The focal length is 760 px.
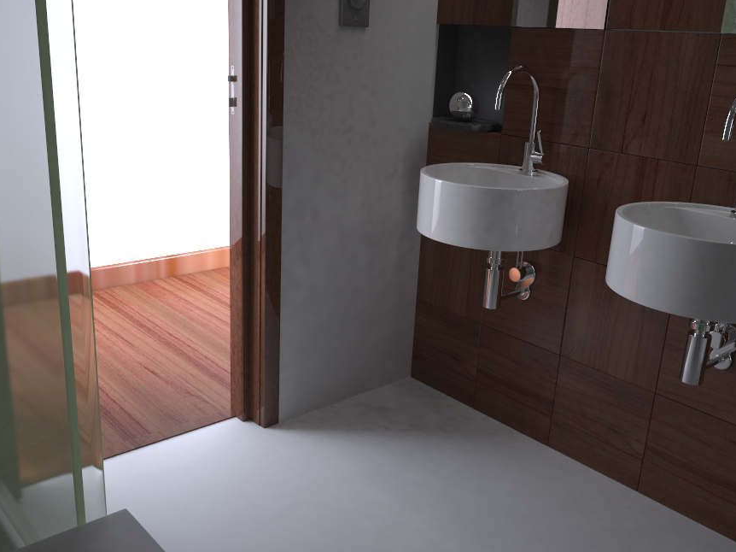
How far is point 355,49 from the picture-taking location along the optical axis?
230 centimetres

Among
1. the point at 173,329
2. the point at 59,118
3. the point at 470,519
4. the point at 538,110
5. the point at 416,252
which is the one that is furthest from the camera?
the point at 173,329

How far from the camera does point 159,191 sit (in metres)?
3.72

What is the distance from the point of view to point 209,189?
3902mm

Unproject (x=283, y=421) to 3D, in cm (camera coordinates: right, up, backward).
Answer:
(-28, -48, -250)

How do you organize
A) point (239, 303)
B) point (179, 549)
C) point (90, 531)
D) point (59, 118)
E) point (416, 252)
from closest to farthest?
point (59, 118) < point (90, 531) < point (179, 549) < point (239, 303) < point (416, 252)

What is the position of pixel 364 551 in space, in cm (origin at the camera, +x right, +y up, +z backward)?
(-1, -69, -189)

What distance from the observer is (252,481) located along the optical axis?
7.08 feet

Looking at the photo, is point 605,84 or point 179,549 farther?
point 605,84

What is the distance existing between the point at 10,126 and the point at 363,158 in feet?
4.93

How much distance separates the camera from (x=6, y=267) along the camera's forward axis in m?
1.05

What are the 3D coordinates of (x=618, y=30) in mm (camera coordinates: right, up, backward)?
(666, 652, -2018)

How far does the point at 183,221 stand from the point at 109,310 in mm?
679

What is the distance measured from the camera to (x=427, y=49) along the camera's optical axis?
249cm

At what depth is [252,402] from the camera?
8.10ft

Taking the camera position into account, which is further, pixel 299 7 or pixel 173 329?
pixel 173 329

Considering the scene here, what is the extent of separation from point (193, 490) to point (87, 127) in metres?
1.97

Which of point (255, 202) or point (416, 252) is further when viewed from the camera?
point (416, 252)

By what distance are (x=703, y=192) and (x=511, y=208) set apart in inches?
18.8

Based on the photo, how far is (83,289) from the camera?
44.8 inches

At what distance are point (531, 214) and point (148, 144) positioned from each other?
2.25 metres

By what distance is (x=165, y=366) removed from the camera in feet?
9.34

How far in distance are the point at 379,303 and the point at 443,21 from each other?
3.16 feet
